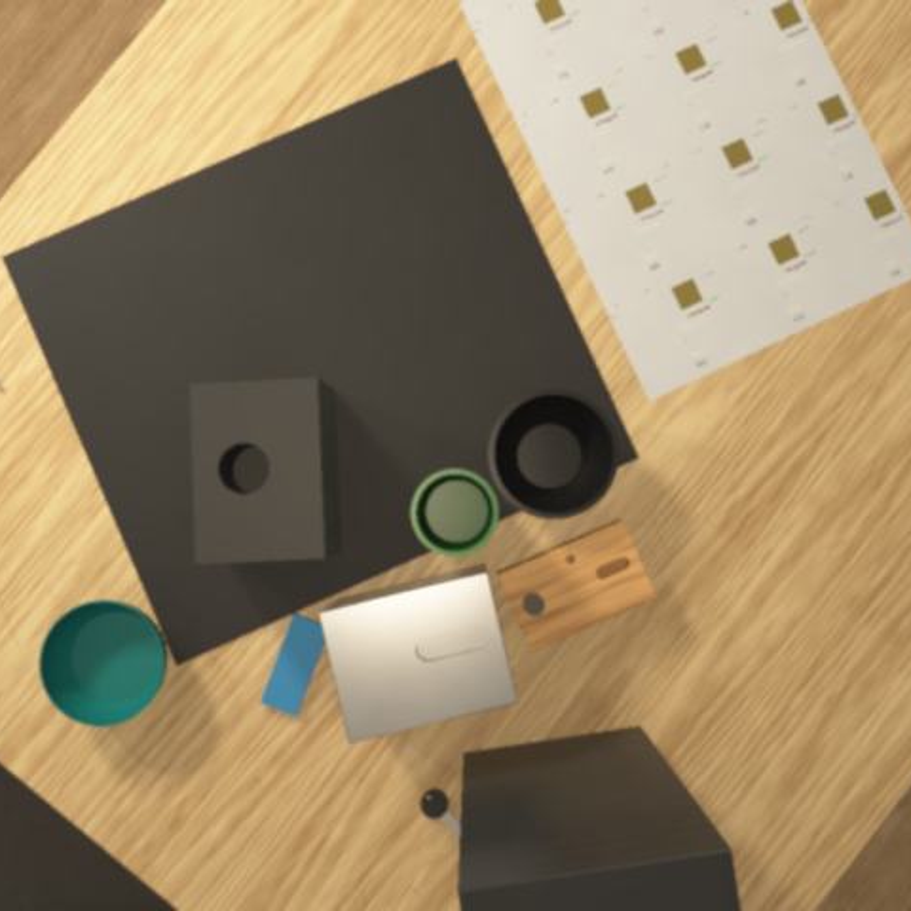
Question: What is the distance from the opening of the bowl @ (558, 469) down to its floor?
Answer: 31 mm.

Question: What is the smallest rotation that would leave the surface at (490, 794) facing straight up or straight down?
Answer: 90°.

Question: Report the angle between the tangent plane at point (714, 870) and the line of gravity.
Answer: 90°.

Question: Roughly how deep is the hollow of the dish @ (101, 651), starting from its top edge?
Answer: 23 mm.

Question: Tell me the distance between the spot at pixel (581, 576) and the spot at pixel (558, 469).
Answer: 70 mm.

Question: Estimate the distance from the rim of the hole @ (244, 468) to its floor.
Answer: 33 mm.

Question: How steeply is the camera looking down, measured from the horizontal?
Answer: 87°.

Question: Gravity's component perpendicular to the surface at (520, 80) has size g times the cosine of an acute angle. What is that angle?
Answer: 0°.

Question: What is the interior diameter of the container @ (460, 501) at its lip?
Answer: 45 mm.

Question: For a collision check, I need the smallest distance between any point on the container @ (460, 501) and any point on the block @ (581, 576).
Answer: 23 mm.

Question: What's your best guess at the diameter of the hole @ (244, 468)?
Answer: 30 mm.

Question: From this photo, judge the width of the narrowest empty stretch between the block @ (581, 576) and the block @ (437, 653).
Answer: 6 mm.

